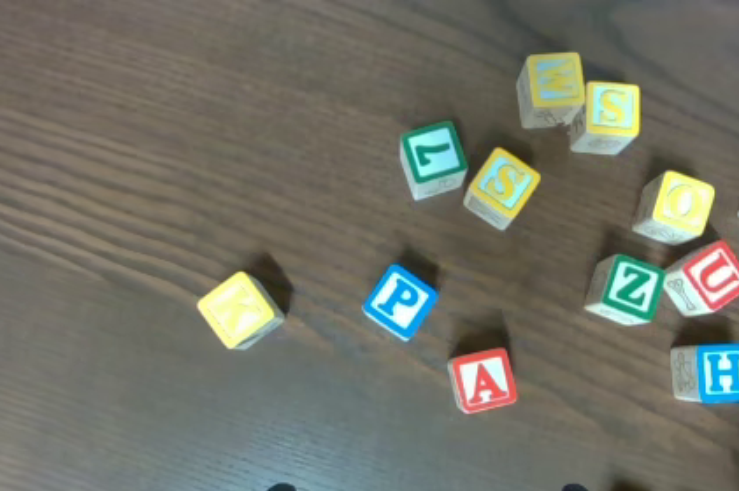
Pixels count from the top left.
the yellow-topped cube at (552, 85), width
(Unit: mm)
About 36 mm, judging by the image.
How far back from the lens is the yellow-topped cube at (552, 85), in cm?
31.5 cm or so.
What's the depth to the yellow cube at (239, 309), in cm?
I'd estimate 29.8 cm.
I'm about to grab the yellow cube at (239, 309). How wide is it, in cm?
Probably around 3.4 cm.
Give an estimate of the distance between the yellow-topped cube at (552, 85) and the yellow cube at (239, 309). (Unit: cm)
I get 20.9 cm.
